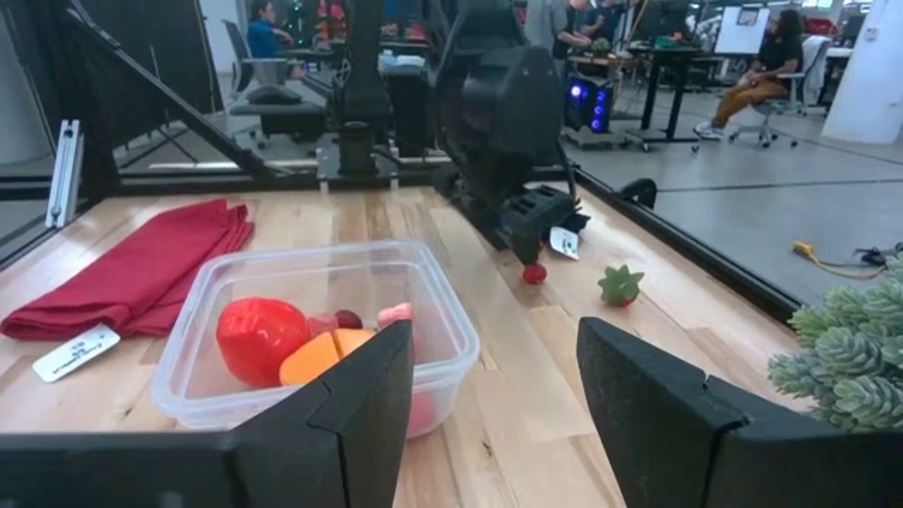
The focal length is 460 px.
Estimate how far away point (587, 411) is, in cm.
31.0
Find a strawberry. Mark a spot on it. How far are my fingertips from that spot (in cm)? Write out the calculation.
Where the fingertips would meet: at (497, 334), depth ≈ 10.9 cm
Strawberry: at (618, 287), depth ≈ 41.7 cm
Ahead = object depth - fingertip depth = 41.7 - 10.9 = 30.8 cm
Right of the fingertips ≈ 14.0 cm
Down from the fingertips ≈ 1.0 cm
Distance = √(ahead² + right² + down²) = √(30.8² + 14.0² + 1.0²) = 33.8 cm
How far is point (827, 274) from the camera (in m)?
2.250
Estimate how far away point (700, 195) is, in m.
3.257
